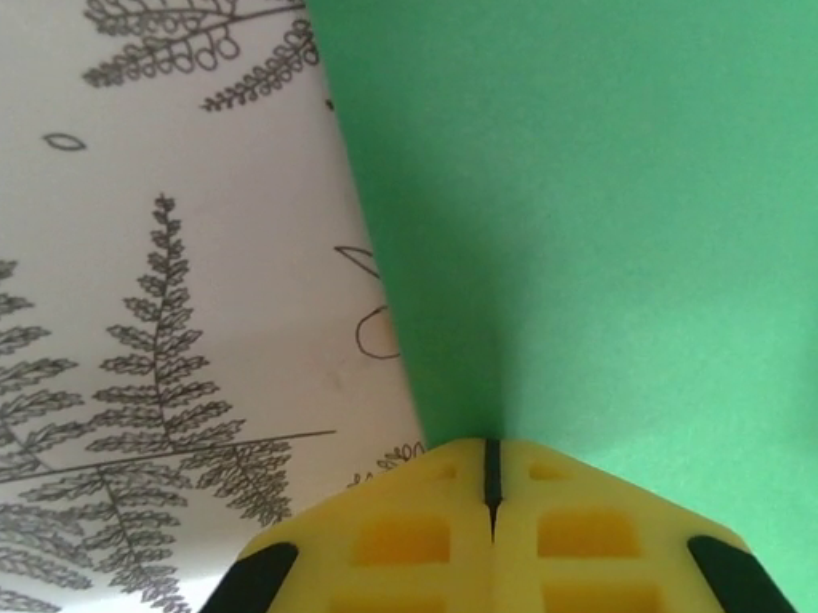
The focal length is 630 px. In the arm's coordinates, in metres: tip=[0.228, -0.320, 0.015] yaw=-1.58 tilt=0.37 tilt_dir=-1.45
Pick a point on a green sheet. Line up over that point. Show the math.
Green sheet: pixel (652, 95)
Where the gripper would land: (491, 467)
Error right in the picture ≈ 0.022 m
Error up in the picture ≈ 0.053 m
Picture right, in the arm's axes = (cos(yaw), sin(yaw)) = (cos(-1.58), sin(-1.58)) = (-0.009, -1.000)
Picture up, in the arm's axes = (-sin(yaw), cos(yaw)) = (1.000, -0.009)
Move = error right × picture right + error up × picture up = 0.022 × (-0.009, -1.000) + 0.053 × (1.000, -0.009) = (0.053, -0.022) m
New position = tip + move = (0.228, -0.320) + (0.053, -0.022) = (0.281, -0.342) m
Length of the move = √(0.053² + (-0.022)²) = 0.057 m
Lined up before moving (within 0.02 m)? 0.057 ≥ 0.02, so no
